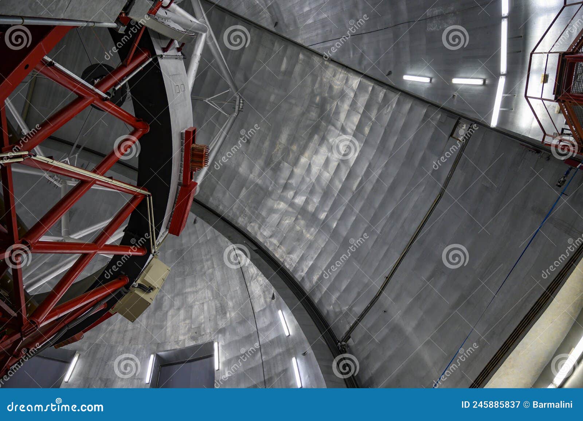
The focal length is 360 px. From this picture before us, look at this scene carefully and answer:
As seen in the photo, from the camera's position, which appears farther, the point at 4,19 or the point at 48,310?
the point at 48,310

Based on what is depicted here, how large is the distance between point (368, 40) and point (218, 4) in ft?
23.2

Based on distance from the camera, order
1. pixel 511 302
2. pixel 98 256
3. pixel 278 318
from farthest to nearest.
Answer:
1. pixel 98 256
2. pixel 278 318
3. pixel 511 302

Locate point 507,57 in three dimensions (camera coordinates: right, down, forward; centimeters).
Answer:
(520, -368, 862)

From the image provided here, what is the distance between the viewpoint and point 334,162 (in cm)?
1452

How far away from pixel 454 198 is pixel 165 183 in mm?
8278

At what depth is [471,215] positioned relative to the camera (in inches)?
404

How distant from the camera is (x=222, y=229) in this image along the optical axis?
57.1 feet

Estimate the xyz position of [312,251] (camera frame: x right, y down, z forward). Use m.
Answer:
(0.91, 1.73, 15.22)

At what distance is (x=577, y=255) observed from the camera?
7.54 m

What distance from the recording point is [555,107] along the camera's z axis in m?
8.12

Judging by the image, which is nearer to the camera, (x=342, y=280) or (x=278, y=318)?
(x=342, y=280)

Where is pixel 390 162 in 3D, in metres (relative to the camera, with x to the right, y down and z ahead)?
(3.52, -1.72, 12.74)

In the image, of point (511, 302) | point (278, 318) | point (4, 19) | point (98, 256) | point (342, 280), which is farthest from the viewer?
point (98, 256)

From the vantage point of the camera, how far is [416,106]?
11766 mm

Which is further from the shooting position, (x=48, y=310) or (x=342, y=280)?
(x=342, y=280)

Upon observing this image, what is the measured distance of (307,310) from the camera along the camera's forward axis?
14766mm

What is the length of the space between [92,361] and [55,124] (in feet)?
63.6

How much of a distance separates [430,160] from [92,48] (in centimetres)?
1801

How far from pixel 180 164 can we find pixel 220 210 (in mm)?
9027

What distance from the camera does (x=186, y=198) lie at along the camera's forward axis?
9414 mm

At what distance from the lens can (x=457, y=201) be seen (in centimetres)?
1070

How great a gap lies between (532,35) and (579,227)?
4.32 metres
